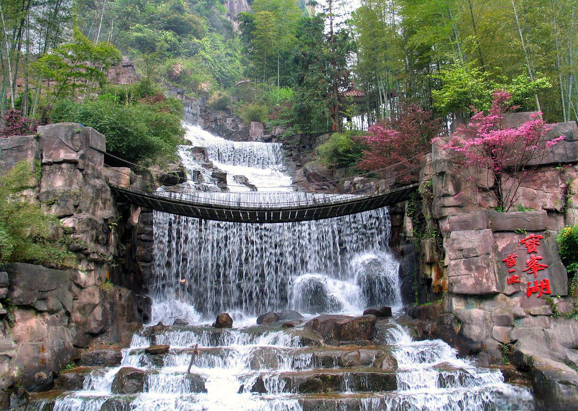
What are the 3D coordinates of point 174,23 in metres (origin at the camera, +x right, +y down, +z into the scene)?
(-8.96, -14.20, 34.09)

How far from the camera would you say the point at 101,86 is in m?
15.7

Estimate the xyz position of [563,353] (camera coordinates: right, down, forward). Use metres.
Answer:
(5.14, 2.77, 8.17)

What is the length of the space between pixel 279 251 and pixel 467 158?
6904mm

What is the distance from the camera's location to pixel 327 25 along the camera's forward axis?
22.8 metres

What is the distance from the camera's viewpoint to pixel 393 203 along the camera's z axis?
40.2 feet

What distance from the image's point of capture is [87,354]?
9.00 metres

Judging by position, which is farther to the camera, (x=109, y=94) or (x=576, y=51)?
(x=109, y=94)

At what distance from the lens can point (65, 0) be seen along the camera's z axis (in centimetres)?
1449

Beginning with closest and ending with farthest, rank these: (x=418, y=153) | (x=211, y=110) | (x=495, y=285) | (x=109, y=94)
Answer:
1. (x=495, y=285)
2. (x=418, y=153)
3. (x=109, y=94)
4. (x=211, y=110)

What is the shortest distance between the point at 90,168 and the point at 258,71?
70.8 ft

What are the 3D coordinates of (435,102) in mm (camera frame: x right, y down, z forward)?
(4890, -3437, 14570)

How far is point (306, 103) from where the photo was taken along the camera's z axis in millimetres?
20781

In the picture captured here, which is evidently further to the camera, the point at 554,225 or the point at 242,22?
the point at 242,22

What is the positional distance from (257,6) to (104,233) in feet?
87.7

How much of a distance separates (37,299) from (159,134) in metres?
7.40

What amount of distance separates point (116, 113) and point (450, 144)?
9.28m

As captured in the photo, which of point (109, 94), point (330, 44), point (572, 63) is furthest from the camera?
point (330, 44)

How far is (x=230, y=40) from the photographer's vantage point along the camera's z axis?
38.1 m

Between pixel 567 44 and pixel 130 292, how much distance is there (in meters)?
13.0

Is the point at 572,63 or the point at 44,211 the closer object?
the point at 44,211

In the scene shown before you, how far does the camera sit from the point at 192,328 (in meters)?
10.4

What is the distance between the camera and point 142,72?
2514 cm
